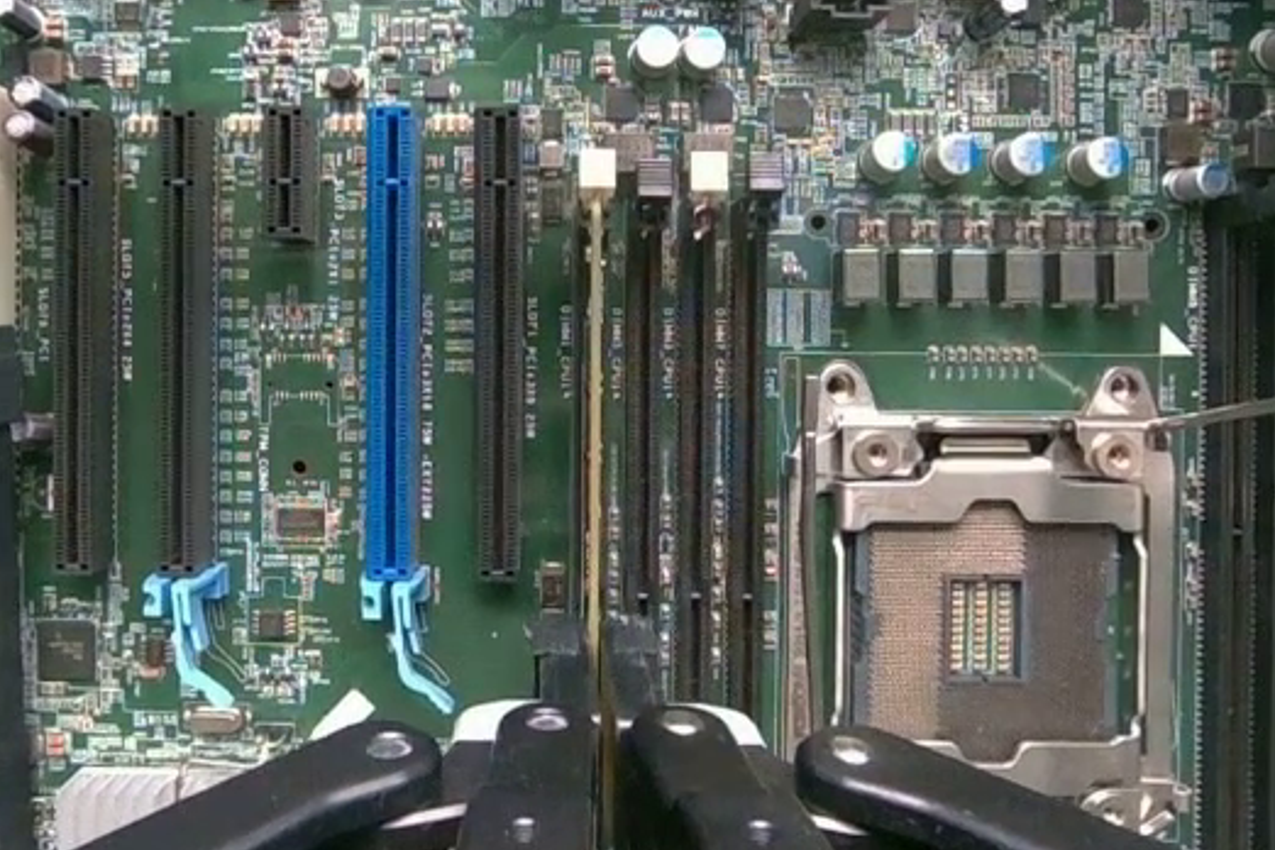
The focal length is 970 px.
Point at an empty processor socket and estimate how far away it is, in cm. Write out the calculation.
Location: (988, 597)
Opposite edges: (807, 591), (1173, 591)
Size in pixels = 1173 - 807 = 366 px
Physical size ≈ 7.2 cm
Depth = focal length * physical size / size in pixels = 970 * 7.2 / 366 = 19.1 cm
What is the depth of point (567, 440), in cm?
19.1
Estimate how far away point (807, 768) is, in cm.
10.0
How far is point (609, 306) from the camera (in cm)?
19.0
